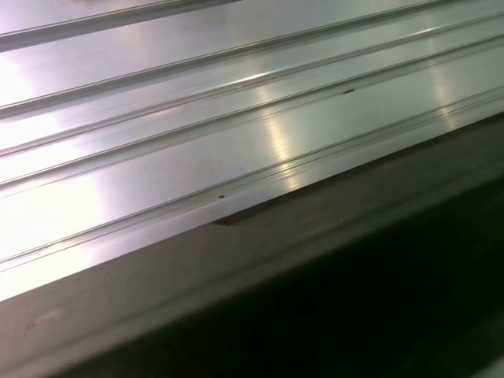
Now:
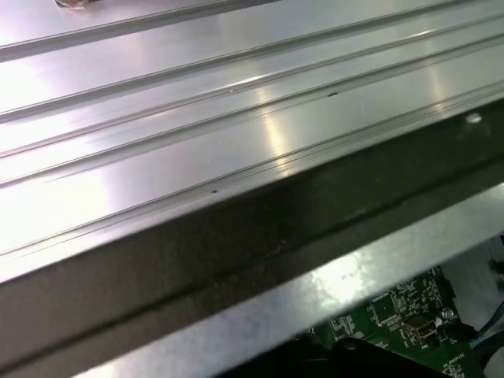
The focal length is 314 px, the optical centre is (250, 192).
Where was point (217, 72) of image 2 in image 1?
[223, 68]
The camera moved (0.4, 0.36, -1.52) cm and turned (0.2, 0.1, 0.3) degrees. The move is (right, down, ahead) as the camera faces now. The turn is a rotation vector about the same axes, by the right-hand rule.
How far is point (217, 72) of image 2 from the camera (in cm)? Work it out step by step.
Same point in image 1: (223, 68)
Lens distortion: small
Without the rotation = (223, 68) rotated by (-0.2, -0.1, -0.3) degrees = (222, 69)
Shift in x = 222 - 217 = 5 px, too small to triangulate
Depth by eye: about 21.0 cm
